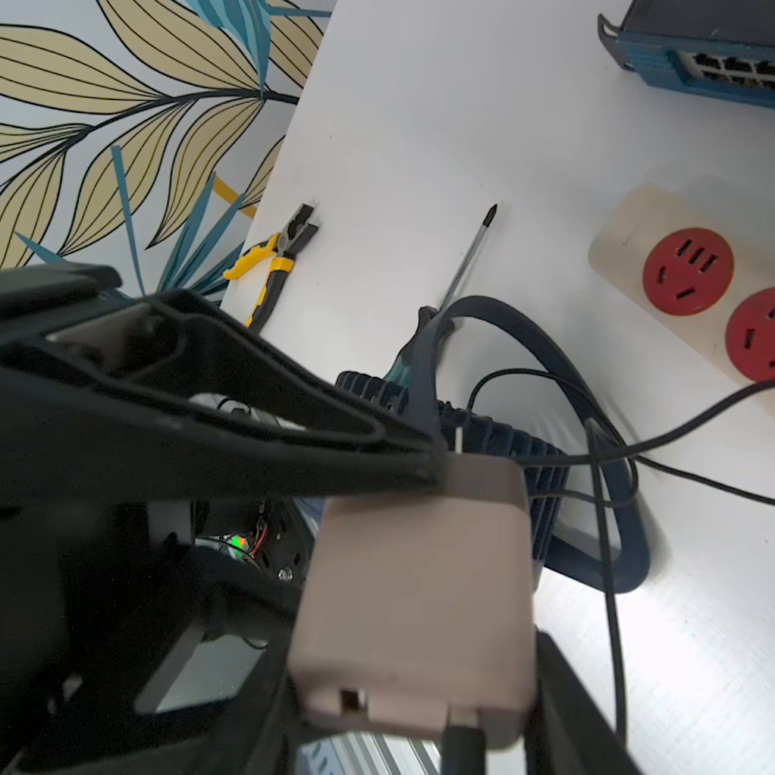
1. If you cut out the cream strip and the pinkish-beige plug adapter and pasted them in a row keeping their left-to-right order, which would be leftmost, the pinkish-beige plug adapter or the cream strip?
A) the cream strip
B) the pinkish-beige plug adapter
B) the pinkish-beige plug adapter
2. Rotating the image by a full turn, which half holds the cream strip, right or left?
A) right
B) left
A) right
3. To make the pinkish-beige plug adapter as far from the camera as the cream strip, which way would the pinkish-beige plug adapter need to move, away from the camera or toward the camera?
A) away from the camera
B) toward the camera
A) away from the camera
4. Would a student be correct in claiming the camera is closer to the cream strip than to the pinkish-beige plug adapter?
A) yes
B) no
B) no
